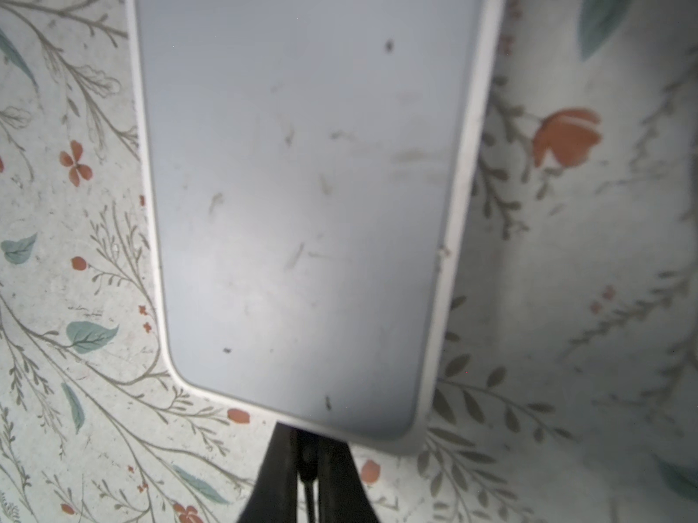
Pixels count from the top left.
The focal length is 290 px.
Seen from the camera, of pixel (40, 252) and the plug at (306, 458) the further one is pixel (40, 252).
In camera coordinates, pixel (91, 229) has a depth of 0.096 m.
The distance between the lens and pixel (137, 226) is 0.092 m.
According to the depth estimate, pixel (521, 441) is 0.088 m from the camera.
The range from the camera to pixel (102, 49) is 0.078 m.
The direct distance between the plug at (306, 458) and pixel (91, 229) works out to 0.104 m.
